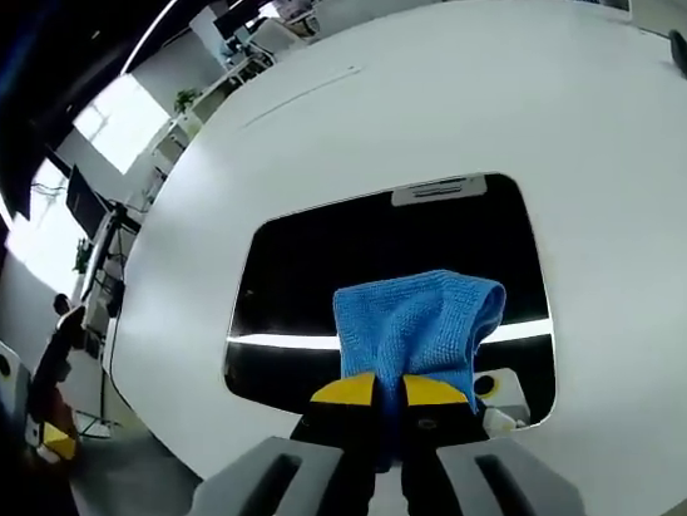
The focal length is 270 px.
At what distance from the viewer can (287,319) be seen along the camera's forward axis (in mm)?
187

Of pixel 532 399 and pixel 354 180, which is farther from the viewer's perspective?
pixel 354 180

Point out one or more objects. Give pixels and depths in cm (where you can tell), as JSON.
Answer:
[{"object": "white table", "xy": [586, 103]}, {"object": "dark mirror", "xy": [335, 266]}, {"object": "blue cleaning cloth", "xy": [418, 327], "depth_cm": 10.5}]

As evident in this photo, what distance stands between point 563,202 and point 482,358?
118 millimetres

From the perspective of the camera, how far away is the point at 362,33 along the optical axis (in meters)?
0.532

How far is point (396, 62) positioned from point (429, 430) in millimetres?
450

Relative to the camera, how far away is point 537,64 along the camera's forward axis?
19.7 cm

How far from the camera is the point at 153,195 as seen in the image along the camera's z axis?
4.212 meters

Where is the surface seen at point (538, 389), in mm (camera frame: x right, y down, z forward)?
(93, 66, 92)

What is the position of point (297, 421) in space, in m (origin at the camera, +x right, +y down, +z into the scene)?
(-0.034, 0.108, 0.151)

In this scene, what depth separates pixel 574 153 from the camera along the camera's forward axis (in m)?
0.135

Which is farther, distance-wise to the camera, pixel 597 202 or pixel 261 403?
pixel 261 403

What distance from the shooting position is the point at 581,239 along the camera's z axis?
114 mm

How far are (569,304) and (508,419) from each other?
7.2cm

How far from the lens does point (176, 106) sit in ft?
11.639

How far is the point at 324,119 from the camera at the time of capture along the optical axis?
31.5 centimetres

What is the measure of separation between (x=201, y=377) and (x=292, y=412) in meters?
0.121
